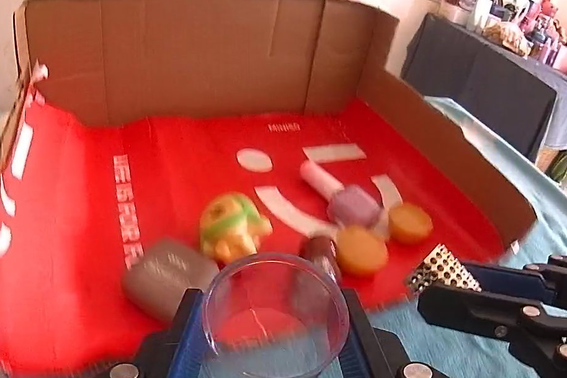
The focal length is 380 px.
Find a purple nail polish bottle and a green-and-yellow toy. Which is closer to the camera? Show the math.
Purple nail polish bottle: pixel (353, 203), depth ~ 28.8 cm
Green-and-yellow toy: pixel (231, 225), depth ~ 22.7 cm
Comparison: 22.7 < 28.8
Answer: green-and-yellow toy
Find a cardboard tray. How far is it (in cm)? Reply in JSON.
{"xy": [210, 55], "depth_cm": 34.3}
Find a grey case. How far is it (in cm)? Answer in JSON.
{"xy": [167, 279], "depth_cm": 20.9}
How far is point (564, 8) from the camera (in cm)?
144.1
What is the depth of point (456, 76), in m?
1.20
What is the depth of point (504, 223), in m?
0.27
